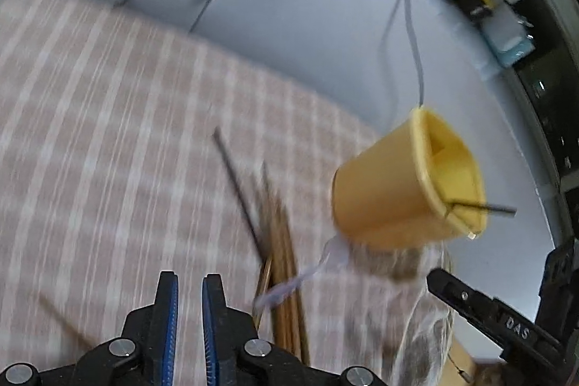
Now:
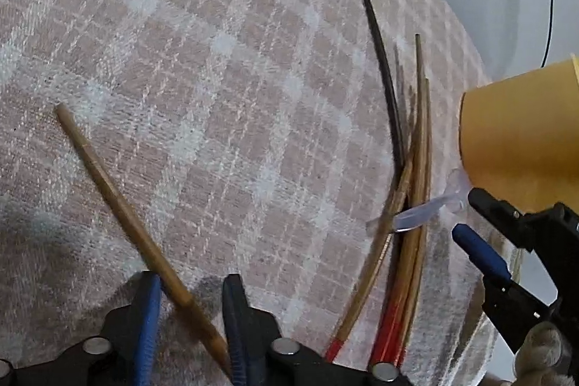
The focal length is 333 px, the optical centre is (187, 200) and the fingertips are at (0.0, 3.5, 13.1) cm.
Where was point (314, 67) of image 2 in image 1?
[183, 227]
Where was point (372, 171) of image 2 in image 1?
[239, 274]
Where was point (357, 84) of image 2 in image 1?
[218, 222]
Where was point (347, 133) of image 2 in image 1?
[214, 258]
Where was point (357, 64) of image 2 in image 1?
[217, 208]
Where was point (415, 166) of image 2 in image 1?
[273, 260]
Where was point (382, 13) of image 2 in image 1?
[239, 152]
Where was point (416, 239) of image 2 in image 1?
[285, 306]
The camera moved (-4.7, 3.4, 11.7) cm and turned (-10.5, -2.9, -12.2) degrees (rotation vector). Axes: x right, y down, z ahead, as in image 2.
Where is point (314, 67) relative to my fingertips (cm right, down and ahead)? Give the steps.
Match in image 1: (183, 227)
Lens distortion: too large to triangulate
Depth ≈ 13.4 cm
Right of the camera ≈ 5.7 cm
Down from the camera ≈ -6.0 cm
Offset = (right, down, depth) - fingertips = (5.7, -6.0, 13.4) - (0.0, 3.5, 13.1) = (5.7, -9.5, 0.3) cm
If I closed now, would that point be between the fingertips? no
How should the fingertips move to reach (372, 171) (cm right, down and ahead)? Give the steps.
Match in image 1: (239, 274)
Lens distortion: too large to triangulate
Depth ≈ 15.0 cm
Right of the camera ≈ 9.4 cm
Down from the camera ≈ -1.5 cm
Offset = (right, down, depth) - fingertips = (9.4, -1.5, 15.0) - (0.0, 3.5, 13.1) = (9.4, -5.0, 1.9) cm
If I closed now, would that point be between the fingertips? no
